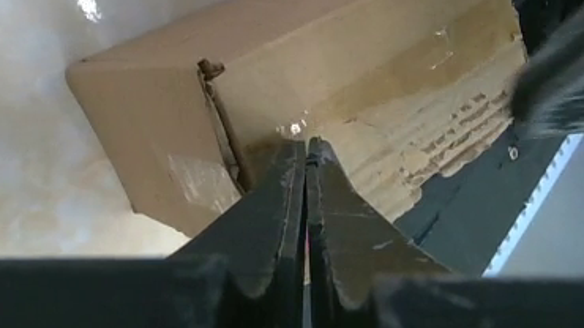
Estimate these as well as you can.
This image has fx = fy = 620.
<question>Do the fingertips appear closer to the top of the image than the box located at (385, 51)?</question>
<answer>no</answer>
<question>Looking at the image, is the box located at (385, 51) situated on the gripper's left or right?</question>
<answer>right</answer>
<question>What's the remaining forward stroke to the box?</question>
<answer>3.1 cm</answer>
